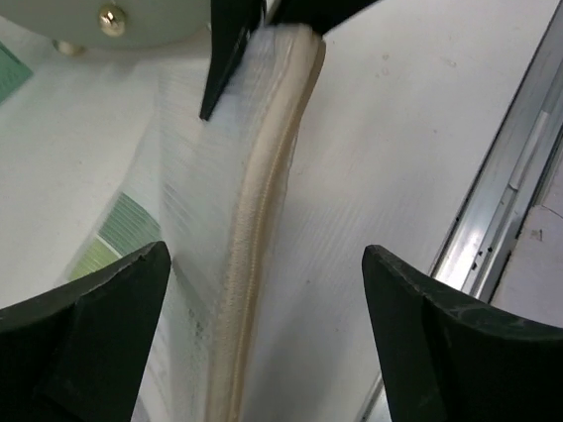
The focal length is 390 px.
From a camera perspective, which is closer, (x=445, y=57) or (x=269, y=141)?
(x=269, y=141)

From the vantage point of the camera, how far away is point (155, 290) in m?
0.136

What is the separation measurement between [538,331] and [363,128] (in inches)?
10.25

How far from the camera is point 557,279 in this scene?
0.843 ft

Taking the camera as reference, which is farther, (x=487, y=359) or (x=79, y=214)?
(x=79, y=214)

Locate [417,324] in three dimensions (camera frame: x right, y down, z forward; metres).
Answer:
(0.032, 0.027, 0.092)

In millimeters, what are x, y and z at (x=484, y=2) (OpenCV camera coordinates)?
(179, -184, 340)

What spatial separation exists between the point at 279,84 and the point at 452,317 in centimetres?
7.0

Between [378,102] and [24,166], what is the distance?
311 mm

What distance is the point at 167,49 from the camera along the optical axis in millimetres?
364

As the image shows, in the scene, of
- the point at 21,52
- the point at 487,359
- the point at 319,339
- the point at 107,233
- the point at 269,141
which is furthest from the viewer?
the point at 21,52

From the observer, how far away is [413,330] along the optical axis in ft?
0.309

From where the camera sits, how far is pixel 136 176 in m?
0.322

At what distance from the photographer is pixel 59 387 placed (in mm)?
79

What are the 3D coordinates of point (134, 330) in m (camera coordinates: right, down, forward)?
(-0.045, 0.036, 0.117)

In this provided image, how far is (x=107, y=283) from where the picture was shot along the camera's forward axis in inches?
3.97

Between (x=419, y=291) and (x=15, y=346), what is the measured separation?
0.277 ft

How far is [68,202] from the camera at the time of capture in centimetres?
32.1

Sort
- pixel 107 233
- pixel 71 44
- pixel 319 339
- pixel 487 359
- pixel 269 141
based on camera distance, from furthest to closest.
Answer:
pixel 71 44
pixel 107 233
pixel 319 339
pixel 269 141
pixel 487 359

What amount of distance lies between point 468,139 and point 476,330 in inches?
10.54

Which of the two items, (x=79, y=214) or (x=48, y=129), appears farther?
(x=48, y=129)

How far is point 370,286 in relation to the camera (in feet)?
0.460

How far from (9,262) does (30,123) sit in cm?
13.1
